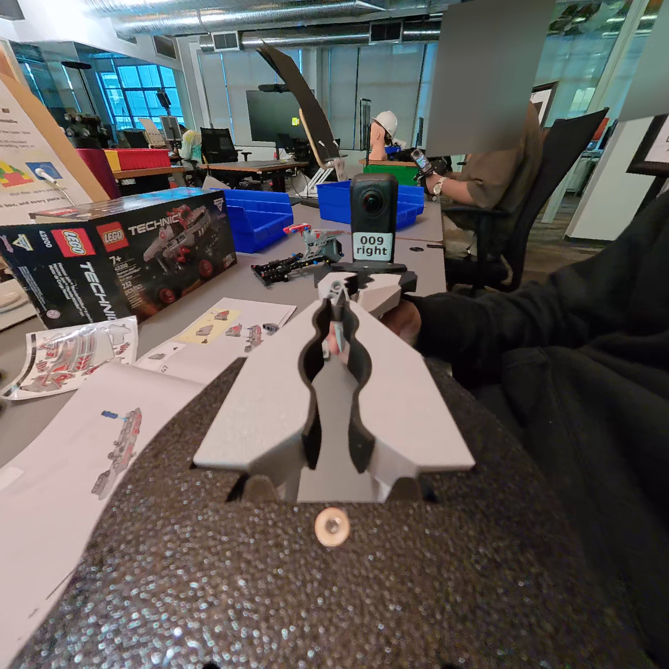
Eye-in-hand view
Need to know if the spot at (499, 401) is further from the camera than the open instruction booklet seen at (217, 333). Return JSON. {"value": false}
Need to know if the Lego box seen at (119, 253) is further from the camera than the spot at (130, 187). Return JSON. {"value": false}
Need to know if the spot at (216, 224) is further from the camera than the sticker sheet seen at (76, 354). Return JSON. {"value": true}
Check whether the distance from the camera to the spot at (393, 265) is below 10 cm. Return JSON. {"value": false}
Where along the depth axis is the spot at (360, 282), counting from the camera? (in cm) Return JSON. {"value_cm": 25.9}
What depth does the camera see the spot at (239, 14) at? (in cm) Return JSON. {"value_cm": 474.8}
